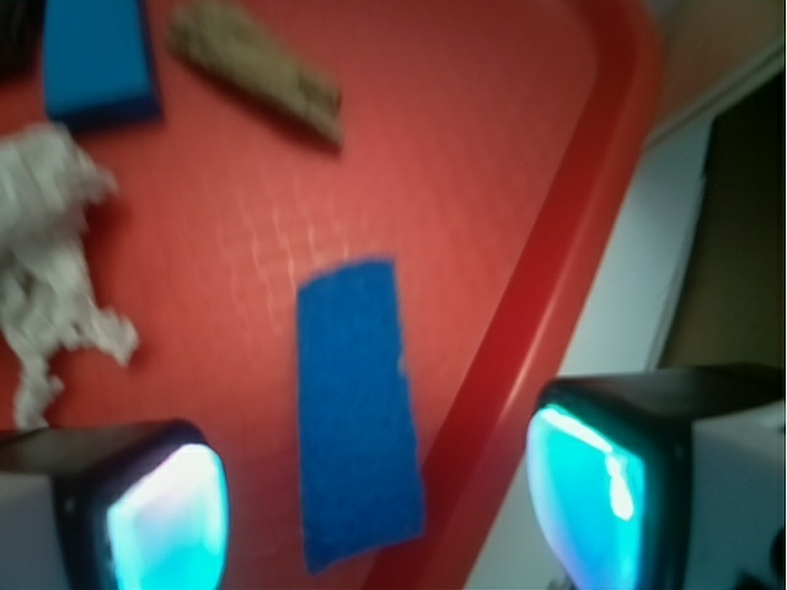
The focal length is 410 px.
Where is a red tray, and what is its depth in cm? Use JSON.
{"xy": [496, 113], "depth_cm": 14.2}
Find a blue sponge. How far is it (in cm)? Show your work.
Position in the image: (362, 486)
Endpoints: (299, 421), (411, 412)
Apparent size = sqrt((411 - 299)^2 + (421 - 412)^2) = 112 px
True size ≈ 2.8 cm
Depth = focal length * true size / apparent size = 410 * 2.8 / 112 = 10.2 cm
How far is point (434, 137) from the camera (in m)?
0.14
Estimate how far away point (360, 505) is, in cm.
10.1
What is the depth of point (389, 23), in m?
0.14
